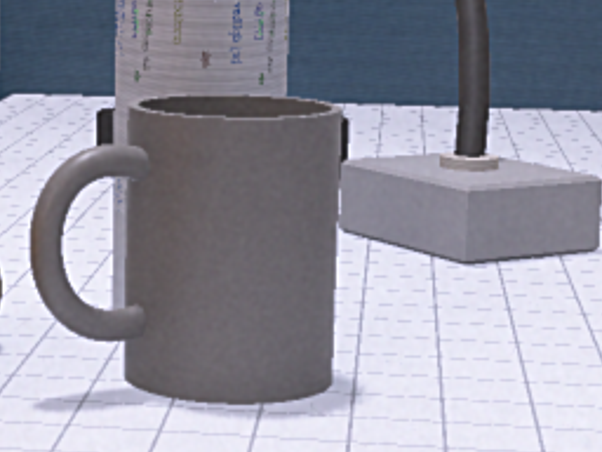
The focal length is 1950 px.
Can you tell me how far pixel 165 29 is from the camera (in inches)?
25.81

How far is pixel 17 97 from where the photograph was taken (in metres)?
1.385

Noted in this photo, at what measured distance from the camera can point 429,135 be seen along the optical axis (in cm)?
123.4

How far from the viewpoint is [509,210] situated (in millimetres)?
823

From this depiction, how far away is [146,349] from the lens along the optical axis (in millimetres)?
594

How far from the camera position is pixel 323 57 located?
1.393m

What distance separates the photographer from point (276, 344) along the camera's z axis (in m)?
0.587

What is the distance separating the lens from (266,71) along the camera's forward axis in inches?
26.26
